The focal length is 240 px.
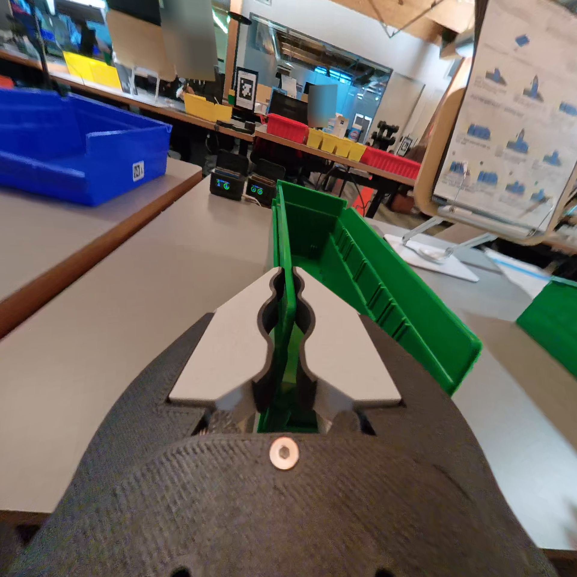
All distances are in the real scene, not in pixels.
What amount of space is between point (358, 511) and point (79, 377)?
9.10 inches

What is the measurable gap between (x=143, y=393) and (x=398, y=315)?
0.172 meters

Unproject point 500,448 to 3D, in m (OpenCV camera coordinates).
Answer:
(0.217, 0.164, 0.247)

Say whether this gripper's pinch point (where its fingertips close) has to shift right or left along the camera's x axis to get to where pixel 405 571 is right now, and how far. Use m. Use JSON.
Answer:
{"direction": "right", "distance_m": 0.018}

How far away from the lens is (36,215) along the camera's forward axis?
321mm

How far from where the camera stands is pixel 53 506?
13.5 centimetres

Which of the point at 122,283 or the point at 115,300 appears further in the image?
the point at 122,283

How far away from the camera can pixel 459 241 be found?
2.641m

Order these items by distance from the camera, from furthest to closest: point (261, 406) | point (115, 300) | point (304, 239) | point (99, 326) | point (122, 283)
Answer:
point (304, 239), point (122, 283), point (115, 300), point (99, 326), point (261, 406)

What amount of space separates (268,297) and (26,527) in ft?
0.626

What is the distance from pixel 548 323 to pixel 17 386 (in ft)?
2.320

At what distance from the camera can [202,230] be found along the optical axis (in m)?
0.429

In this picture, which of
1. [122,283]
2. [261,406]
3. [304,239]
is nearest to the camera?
[261,406]

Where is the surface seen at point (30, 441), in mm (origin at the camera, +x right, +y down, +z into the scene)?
(-162, 96, 152)

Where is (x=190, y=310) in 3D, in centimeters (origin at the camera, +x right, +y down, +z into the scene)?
(-11.1, 2.5, 27.5)

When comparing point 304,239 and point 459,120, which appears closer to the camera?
point 304,239

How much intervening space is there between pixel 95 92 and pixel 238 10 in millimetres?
5431

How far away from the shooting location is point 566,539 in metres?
0.197

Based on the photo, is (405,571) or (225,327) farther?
(225,327)

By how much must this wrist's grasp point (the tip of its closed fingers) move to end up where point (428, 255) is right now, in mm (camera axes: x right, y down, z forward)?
(364, -71, 475)

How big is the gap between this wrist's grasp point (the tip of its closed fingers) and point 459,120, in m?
0.544

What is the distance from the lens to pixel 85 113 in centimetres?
52.2

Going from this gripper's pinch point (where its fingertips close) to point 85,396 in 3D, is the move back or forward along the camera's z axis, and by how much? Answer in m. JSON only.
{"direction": "forward", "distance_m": 0.028}

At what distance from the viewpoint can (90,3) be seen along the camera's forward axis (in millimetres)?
1285

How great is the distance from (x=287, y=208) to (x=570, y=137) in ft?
2.054

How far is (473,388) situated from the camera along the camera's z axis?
30.6cm

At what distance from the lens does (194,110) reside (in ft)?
5.180
